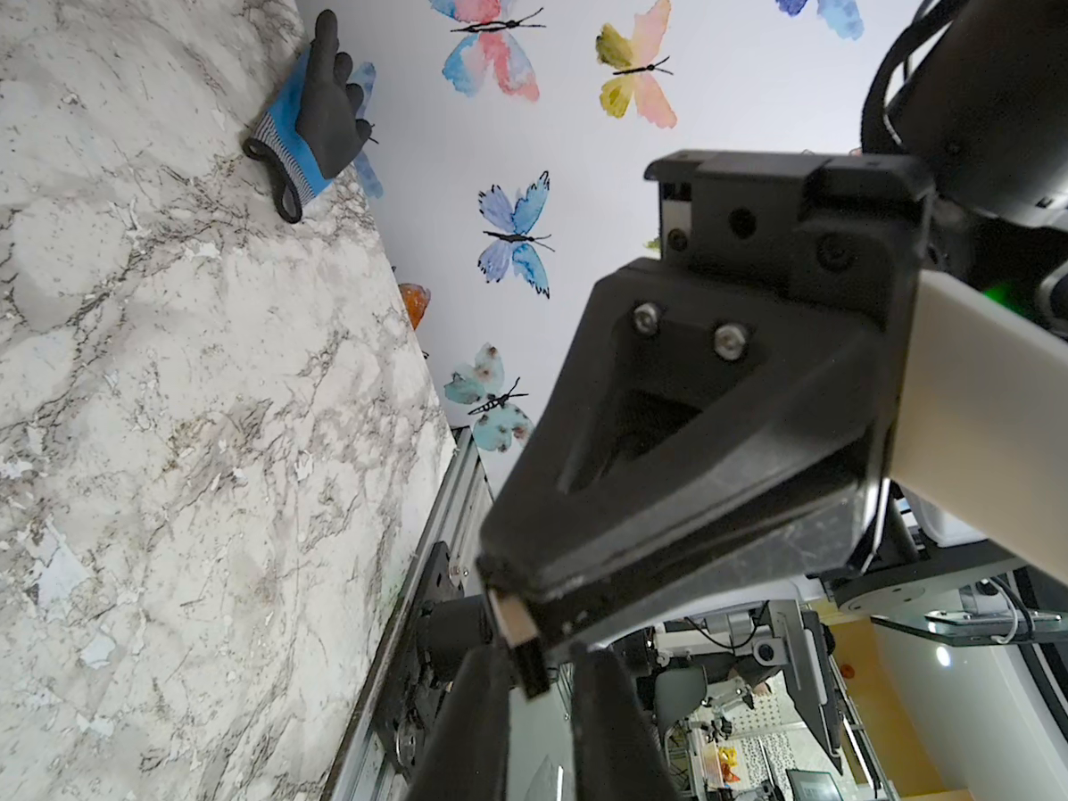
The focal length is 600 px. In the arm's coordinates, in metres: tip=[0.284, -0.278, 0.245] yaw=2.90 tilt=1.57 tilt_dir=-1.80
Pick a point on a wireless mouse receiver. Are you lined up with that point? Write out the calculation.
Wireless mouse receiver: pixel (506, 619)
Spot straight below the gripper: (540, 677)
Gap right in the image: about -0.018 m
Gap up in the image: about -0.006 m (measured parallel to the ground, though from here the point appears above the landing spot)
Image right, in the arm's axes = (cos(yaw), sin(yaw)) = (cos(2.90), sin(2.90)) = (-0.971, 0.239)
Image up, in the arm's axes = (-sin(yaw), cos(yaw)) = (-0.239, -0.971)
Move = gap right * image right + gap up * image up = -0.018 * (-0.971, 0.239) + (-0.006) * (-0.239, -0.971) = (0.019, 0.002) m
Goal = tip + move = (0.284, -0.278) + (0.019, 0.002) = (0.303, -0.276) m
Length of the move = sqrt(0.019^2 + 0.002^2) = 0.019 m
Lined up (within 0.02 m)? 0.019 < 0.02, so yes
